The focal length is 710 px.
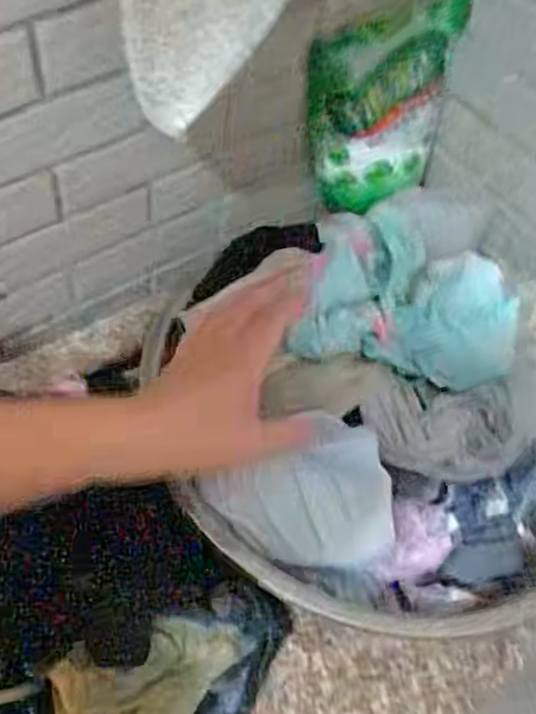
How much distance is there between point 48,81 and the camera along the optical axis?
1.460ft

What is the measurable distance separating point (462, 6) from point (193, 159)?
0.828 feet

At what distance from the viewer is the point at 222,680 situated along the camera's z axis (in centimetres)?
49.0

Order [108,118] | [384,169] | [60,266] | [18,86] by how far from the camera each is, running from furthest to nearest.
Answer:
1. [384,169]
2. [60,266]
3. [108,118]
4. [18,86]

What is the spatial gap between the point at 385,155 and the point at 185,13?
29.9cm

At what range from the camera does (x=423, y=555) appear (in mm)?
525

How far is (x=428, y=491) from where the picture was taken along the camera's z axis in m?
0.531

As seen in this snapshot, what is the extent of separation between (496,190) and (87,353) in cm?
40.8

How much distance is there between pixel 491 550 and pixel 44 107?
444 millimetres

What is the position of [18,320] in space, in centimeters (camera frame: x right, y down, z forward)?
(-20.5, -3.0, 57.6)

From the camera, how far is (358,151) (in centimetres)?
66.2

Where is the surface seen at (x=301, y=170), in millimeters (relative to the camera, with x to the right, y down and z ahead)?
(28, -167, 672)

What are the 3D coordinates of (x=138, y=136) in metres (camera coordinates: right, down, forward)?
(-0.095, -0.158, 0.528)

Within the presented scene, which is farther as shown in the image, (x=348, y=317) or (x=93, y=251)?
(x=93, y=251)

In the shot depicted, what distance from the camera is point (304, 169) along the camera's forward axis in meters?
0.672

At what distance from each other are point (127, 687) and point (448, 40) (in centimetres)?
57.1

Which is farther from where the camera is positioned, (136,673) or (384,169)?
(384,169)

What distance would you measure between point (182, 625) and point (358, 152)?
1.416 ft

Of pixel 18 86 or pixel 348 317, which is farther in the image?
pixel 348 317

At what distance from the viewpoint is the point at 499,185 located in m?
0.702

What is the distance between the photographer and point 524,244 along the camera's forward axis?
687mm

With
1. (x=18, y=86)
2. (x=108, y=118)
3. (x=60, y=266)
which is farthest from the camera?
(x=60, y=266)

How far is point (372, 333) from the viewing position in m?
0.498
